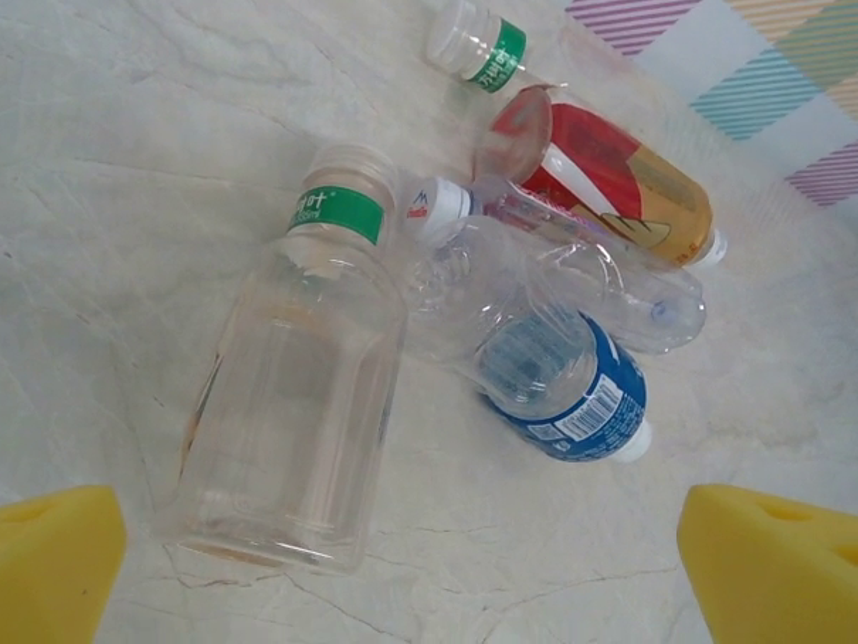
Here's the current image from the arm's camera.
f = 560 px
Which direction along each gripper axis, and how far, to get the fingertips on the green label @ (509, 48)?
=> 6.6 cm to the right, 6.5 cm up and 28.8 cm forward
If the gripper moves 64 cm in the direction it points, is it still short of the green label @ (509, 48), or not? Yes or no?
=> no
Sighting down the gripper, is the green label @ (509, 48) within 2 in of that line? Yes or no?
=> no
